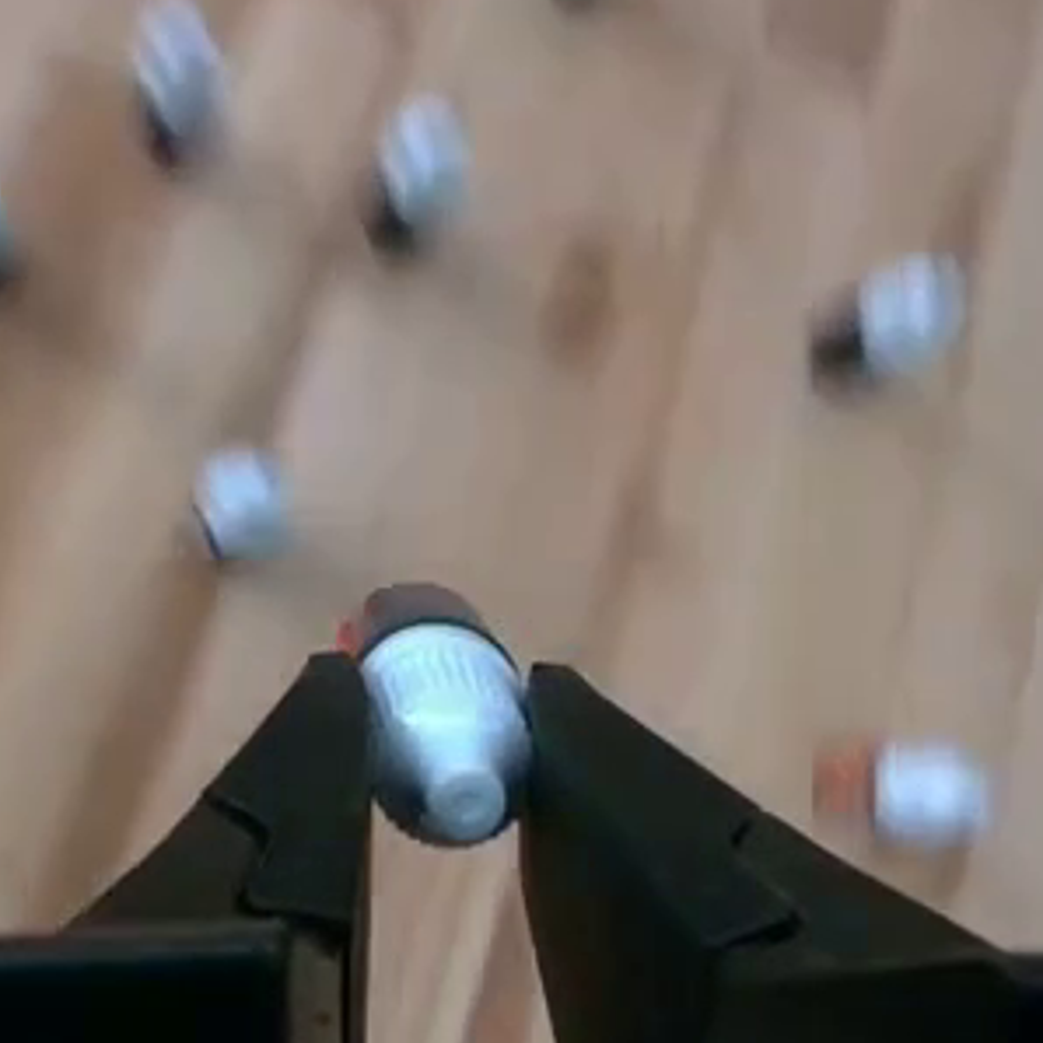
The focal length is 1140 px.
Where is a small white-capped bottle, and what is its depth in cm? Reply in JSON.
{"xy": [173, 50], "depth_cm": 25.5}
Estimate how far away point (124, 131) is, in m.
0.290
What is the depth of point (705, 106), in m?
0.330
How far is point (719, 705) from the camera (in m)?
0.299
